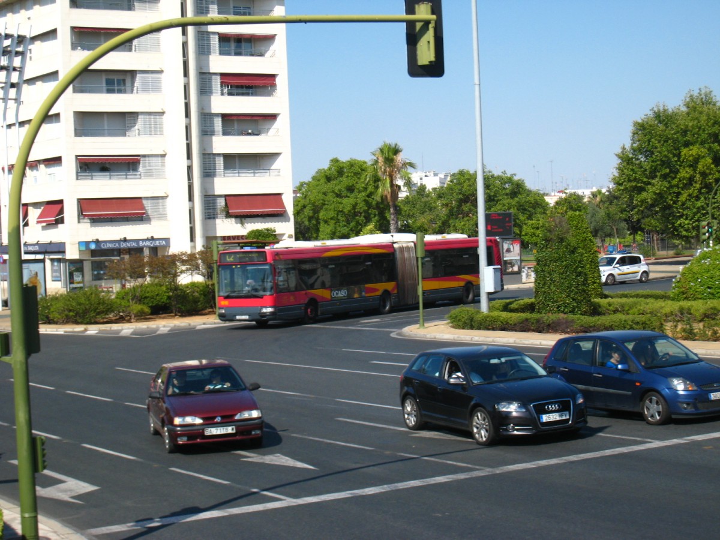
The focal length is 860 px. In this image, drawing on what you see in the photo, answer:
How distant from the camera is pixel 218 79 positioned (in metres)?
61.0

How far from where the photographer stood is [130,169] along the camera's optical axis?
59531 mm

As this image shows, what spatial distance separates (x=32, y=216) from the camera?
201 feet

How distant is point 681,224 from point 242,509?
65.0m

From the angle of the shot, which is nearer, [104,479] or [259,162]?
[104,479]

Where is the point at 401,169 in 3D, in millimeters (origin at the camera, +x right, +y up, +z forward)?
(3144, 7688, 65688)

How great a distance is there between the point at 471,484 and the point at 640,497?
6.65 ft

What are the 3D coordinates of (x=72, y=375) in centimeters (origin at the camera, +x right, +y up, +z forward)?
(-803, -294, 2397)

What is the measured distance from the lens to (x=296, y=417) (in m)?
16.5

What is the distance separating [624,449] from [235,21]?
7851 mm

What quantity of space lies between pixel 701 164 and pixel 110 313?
46.8 m

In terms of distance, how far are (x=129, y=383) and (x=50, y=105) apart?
1538 cm

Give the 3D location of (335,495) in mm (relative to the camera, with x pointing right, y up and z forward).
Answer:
(-297, -2696, 10250)

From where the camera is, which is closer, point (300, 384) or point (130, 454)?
point (130, 454)

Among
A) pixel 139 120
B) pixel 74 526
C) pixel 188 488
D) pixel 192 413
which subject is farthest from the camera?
pixel 139 120

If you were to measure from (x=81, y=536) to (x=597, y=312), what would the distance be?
2353 centimetres

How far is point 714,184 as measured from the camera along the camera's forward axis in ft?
218

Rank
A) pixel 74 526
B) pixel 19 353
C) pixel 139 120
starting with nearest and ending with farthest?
pixel 19 353
pixel 74 526
pixel 139 120

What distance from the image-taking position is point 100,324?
1586 inches

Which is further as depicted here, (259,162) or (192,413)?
(259,162)

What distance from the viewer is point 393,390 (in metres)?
19.1

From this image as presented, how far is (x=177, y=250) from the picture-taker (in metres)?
60.4

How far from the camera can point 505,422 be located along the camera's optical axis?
12555 mm
